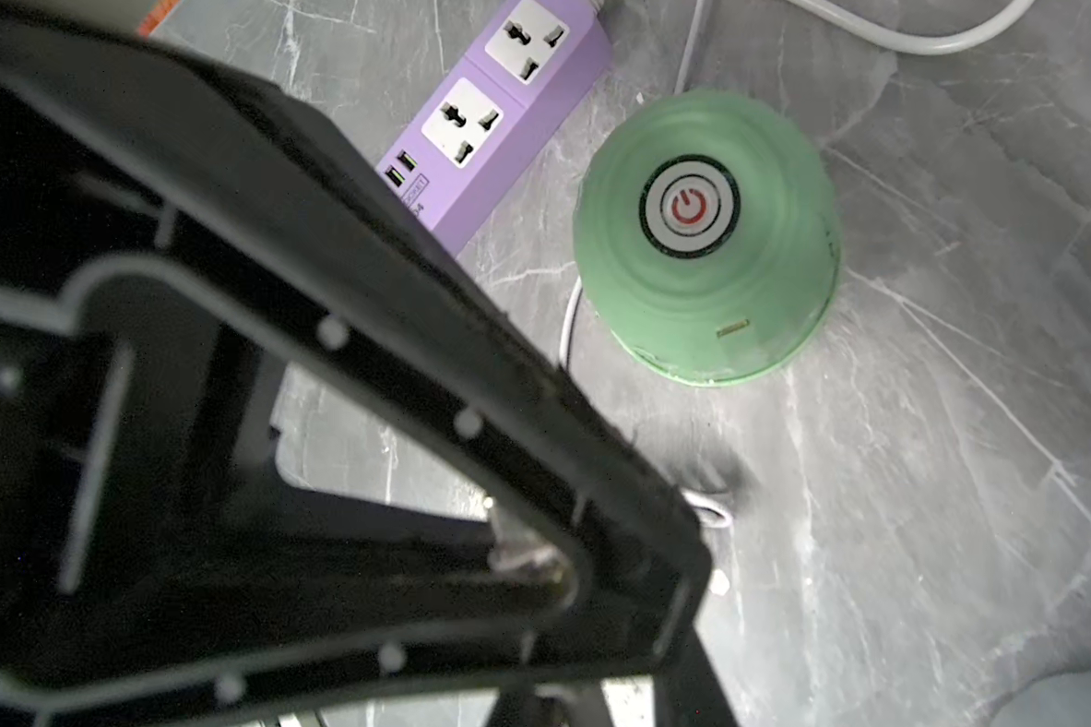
Q: If a cover slid in from the right edge of the image, would the mint green grinder be hidden before or after the purple power strip?
A: Before.
Q: Considering only the purple power strip and the mint green grinder, is the mint green grinder in the background or the foreground?
A: The foreground.
Q: If the wrist camera were aimed at the mint green grinder, which way should it pan to aim at the purple power strip, left or right?
A: Left.
Q: In a depth map where nearer surfaces are rendered brighter, which of the mint green grinder or the purple power strip would appear brighter?
A: The mint green grinder.
